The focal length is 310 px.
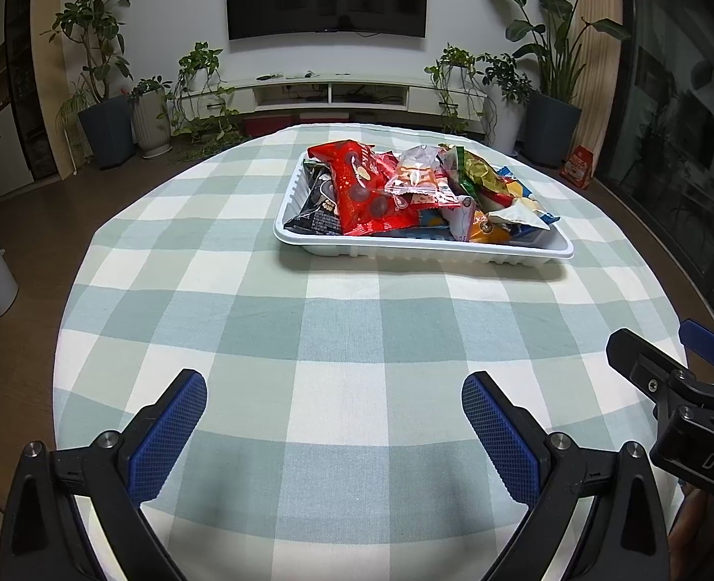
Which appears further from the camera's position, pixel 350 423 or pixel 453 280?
pixel 453 280

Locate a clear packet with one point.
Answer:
(419,176)

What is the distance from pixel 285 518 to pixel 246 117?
7.631 ft

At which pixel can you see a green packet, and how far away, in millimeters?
[477,174], 292 millimeters

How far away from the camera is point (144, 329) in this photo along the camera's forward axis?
199 mm

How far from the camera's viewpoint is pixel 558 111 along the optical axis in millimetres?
1647

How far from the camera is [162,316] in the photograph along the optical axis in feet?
0.69

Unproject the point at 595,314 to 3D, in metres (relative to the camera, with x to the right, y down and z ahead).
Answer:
(0.227, 0.023, 0.231)

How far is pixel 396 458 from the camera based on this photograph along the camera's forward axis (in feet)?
0.50

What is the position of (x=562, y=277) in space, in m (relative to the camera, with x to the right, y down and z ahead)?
(0.210, -0.013, 0.267)

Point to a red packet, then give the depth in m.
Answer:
(363, 189), 0.261 m

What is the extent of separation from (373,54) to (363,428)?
96.32 inches

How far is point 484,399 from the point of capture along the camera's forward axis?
0.09 m

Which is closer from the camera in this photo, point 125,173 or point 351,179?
point 351,179

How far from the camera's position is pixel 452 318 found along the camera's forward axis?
22.7cm

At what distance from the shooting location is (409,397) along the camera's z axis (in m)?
0.18

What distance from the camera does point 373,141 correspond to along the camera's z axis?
1.621ft

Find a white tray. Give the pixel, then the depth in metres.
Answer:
[424,252], 0.262 metres

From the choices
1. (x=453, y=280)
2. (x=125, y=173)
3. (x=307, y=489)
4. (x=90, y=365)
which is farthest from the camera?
(x=125, y=173)

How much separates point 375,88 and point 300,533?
237.5 cm

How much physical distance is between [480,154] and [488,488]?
1.769ft
